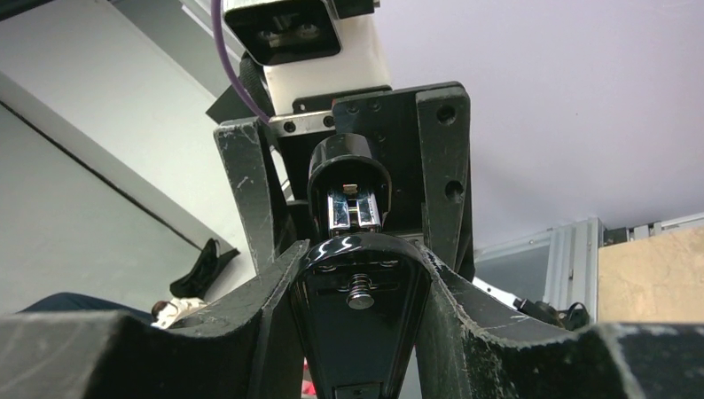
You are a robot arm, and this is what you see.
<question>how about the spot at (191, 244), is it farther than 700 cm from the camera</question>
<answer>No.</answer>
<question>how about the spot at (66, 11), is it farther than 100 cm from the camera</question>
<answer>Yes.</answer>
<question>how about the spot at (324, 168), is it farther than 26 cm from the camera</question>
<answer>No.</answer>
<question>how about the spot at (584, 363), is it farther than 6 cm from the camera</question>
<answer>No.</answer>
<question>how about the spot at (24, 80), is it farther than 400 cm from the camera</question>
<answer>No.</answer>
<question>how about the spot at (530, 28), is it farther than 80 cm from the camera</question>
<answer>No.</answer>
